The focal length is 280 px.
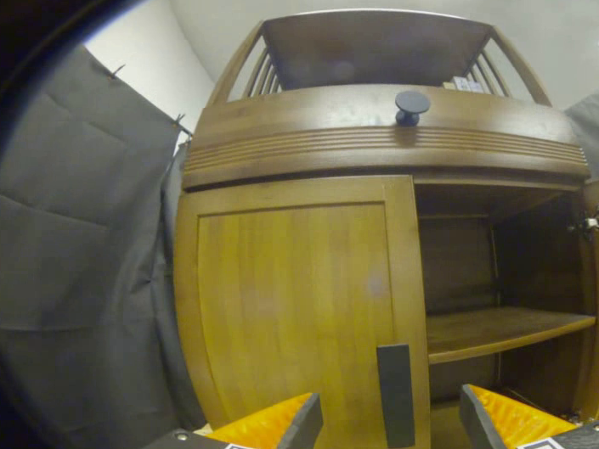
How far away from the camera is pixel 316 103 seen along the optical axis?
0.326m

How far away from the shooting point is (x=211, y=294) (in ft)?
0.934

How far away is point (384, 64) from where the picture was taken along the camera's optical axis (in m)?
0.626

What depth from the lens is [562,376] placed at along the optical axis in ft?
0.740

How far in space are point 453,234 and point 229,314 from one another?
20.18 inches

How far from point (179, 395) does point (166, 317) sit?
12.86 inches

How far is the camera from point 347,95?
0.322 meters

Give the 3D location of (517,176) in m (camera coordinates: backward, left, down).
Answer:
(-0.248, -0.254, -0.077)

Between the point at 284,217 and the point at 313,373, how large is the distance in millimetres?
187

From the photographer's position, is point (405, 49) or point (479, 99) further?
point (405, 49)

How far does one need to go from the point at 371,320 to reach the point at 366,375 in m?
0.069

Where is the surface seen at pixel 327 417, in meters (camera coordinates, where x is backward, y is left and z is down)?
(-0.226, -0.013, 0.234)

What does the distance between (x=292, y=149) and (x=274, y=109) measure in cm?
8.6

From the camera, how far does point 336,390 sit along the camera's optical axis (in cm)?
23.3

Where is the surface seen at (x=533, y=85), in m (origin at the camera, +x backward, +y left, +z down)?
(-0.314, -0.406, -0.339)

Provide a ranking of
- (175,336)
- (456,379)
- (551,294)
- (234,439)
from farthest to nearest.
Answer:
(175,336) → (456,379) → (551,294) → (234,439)

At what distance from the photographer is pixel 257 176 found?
0.311 metres

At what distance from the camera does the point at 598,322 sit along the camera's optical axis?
0.176 m

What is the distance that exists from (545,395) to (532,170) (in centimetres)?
50.1

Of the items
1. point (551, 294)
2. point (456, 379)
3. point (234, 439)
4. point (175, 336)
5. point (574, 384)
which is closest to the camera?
point (234, 439)

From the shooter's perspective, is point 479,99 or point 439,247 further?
point 439,247

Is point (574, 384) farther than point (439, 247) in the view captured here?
No

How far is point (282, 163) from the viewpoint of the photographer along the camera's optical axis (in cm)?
30.7
